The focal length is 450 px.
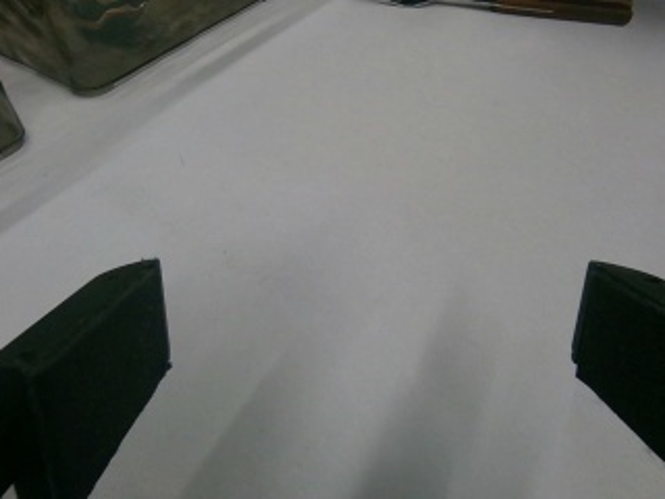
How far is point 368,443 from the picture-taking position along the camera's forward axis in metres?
0.125

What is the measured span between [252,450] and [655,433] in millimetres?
91

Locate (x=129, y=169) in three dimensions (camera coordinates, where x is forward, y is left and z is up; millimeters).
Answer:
(179, 81, 32)

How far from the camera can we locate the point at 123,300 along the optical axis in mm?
74

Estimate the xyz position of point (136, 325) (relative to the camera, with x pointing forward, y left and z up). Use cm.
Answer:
(7.7, 3.4, -1.3)

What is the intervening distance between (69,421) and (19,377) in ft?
0.035

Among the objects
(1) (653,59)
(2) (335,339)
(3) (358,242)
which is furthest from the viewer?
(1) (653,59)

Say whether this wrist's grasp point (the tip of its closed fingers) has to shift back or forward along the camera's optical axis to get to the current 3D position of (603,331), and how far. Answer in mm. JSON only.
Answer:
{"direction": "back", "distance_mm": 32}

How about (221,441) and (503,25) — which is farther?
(503,25)

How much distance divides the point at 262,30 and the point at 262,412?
21.8 centimetres

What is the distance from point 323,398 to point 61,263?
0.098 meters

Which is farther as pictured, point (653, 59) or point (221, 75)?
point (653, 59)

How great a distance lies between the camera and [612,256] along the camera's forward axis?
0.589 feet

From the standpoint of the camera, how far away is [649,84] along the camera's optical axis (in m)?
0.270

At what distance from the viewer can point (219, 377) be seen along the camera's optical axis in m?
0.132

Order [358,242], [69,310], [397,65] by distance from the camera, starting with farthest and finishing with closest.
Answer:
1. [397,65]
2. [358,242]
3. [69,310]

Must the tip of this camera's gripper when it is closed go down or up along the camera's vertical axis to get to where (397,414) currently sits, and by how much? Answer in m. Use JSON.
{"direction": "down", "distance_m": 0.041}

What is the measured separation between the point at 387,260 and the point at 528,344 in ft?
0.181

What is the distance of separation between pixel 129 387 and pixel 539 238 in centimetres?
16.0

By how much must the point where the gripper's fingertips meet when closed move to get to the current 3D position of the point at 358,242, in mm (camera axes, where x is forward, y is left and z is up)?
(56, -1, 10)

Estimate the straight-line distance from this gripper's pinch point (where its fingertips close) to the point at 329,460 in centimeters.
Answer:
5.1

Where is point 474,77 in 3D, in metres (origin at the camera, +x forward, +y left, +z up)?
(0.253, -0.080, 0.096)

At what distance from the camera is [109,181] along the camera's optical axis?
174mm

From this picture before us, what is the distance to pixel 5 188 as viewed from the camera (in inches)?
6.55

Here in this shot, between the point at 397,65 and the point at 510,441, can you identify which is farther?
the point at 397,65

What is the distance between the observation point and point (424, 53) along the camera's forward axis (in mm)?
264

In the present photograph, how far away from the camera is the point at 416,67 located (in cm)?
25.3
